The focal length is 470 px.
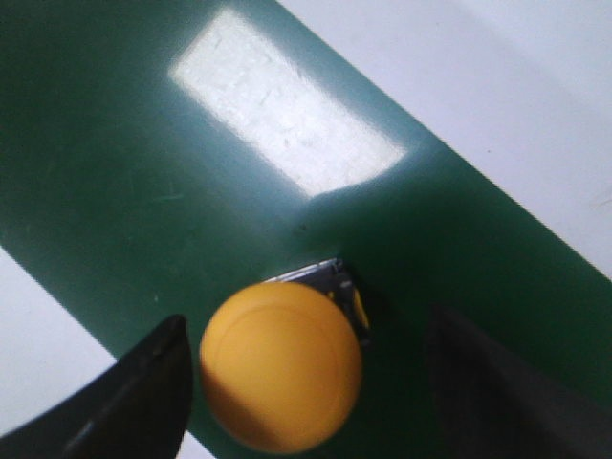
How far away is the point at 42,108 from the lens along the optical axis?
181 millimetres

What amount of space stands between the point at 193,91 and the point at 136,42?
0.029 metres

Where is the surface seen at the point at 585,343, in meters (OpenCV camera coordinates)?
(0.092, 0.041, 0.157)

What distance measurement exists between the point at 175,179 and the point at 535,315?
0.135m

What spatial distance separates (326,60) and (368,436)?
0.133 metres

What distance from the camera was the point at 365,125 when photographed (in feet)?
0.538

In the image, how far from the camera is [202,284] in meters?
0.174

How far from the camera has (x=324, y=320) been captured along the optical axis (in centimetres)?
10.1

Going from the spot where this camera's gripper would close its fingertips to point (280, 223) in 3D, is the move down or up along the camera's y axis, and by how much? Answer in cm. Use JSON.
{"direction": "up", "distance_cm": 3.1}

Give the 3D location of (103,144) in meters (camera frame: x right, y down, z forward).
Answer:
(-0.077, -0.028, 0.177)

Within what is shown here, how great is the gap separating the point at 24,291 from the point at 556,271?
0.856 feet

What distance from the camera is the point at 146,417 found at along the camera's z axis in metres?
0.088

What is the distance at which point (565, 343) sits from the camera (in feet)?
0.517

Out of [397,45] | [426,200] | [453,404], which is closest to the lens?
[453,404]

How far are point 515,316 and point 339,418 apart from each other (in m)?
0.089

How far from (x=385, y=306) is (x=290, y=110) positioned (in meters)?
0.077

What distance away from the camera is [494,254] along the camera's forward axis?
0.524 ft

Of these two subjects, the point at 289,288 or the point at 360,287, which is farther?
the point at 360,287

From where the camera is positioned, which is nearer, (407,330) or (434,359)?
(434,359)

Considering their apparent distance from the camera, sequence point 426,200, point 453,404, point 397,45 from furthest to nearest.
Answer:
point 397,45 > point 426,200 > point 453,404

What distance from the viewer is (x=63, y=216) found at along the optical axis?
0.591ft

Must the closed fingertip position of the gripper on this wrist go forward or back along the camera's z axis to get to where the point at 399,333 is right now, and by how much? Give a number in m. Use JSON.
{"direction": "forward", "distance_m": 0.048}

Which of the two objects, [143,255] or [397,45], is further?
[397,45]

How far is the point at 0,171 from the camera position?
18.3 cm

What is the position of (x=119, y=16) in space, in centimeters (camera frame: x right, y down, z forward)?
(-7.1, -7.6, 17.6)

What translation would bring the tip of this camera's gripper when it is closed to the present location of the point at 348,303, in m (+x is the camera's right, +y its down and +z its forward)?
(0.012, -0.004, 0.040)

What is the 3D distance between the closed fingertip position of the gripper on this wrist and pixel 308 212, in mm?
61
